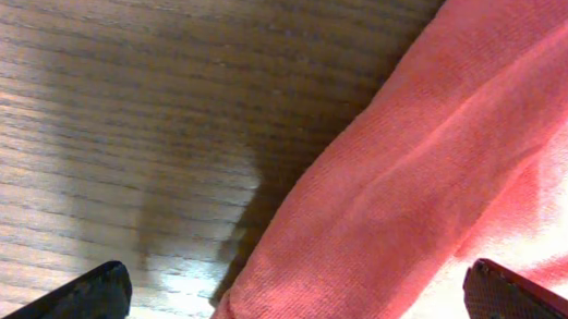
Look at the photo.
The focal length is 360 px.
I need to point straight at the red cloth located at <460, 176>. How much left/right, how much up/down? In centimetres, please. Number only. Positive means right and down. +4.4, -2.5
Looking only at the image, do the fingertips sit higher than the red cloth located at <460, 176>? Nope
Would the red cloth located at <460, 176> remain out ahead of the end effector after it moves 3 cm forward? Nope
